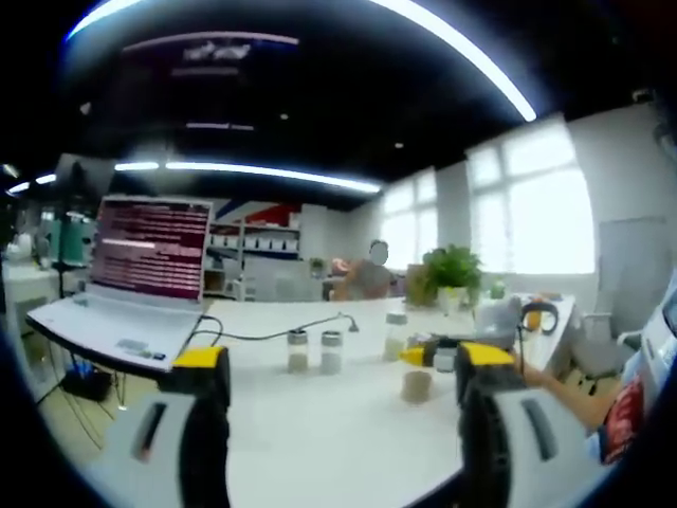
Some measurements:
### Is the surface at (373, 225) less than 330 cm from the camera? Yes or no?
No

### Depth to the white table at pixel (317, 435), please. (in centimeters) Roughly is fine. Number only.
22

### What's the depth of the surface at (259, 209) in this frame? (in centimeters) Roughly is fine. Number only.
525

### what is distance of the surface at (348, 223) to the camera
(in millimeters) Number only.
6161

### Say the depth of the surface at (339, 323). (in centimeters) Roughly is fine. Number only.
87

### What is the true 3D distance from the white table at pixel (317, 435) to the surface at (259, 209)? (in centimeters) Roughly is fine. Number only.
562

